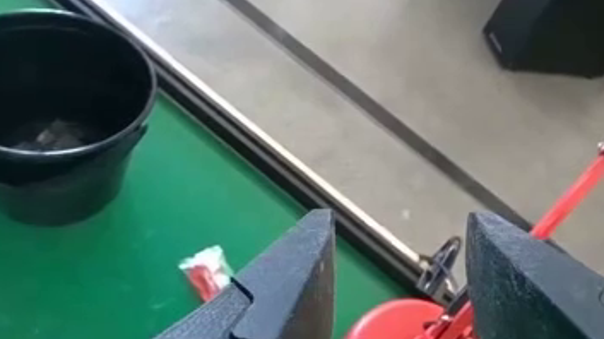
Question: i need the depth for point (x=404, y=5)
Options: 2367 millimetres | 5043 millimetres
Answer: 2367 millimetres

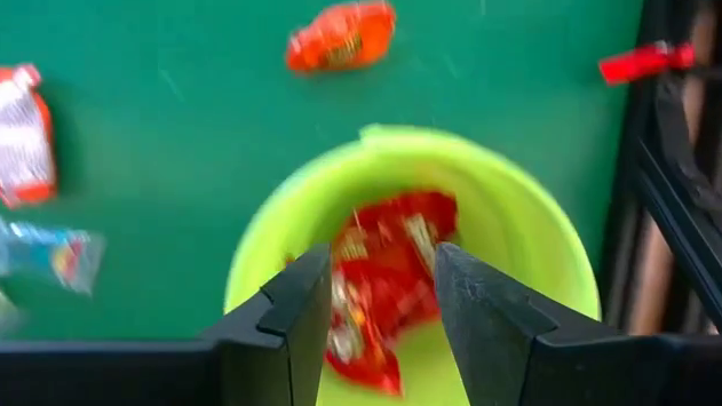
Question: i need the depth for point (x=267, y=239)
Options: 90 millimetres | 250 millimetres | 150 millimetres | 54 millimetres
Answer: 150 millimetres

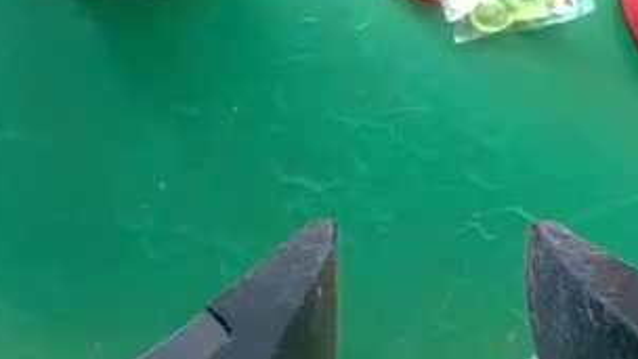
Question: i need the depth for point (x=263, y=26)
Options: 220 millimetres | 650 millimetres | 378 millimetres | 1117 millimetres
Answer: 378 millimetres

